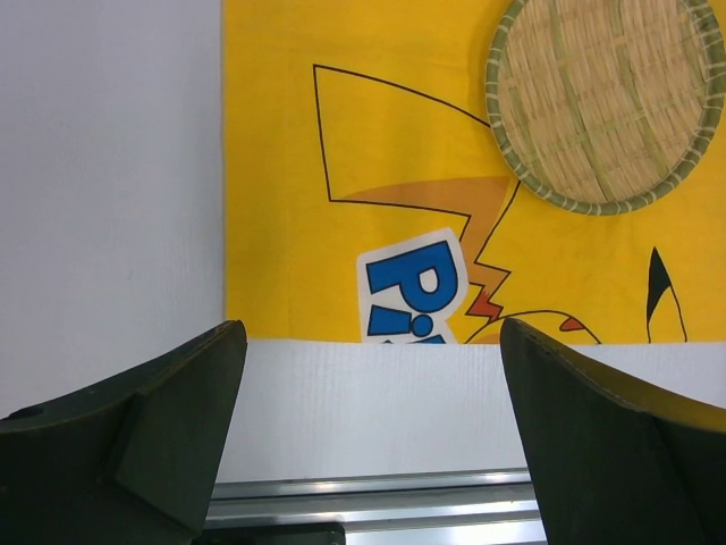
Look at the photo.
Q1. Tell me how far into the scene the surface at column 615, row 198 sits, measured from the camera.
A1. 322 mm from the camera.

Q2. Tell me the distance from the viewpoint to the surface at column 50, row 106.
A2. Somewhere near 284 mm.

Q3. need distance the surface at column 50, row 106 to the surface at column 359, row 183
A3. Around 207 mm.

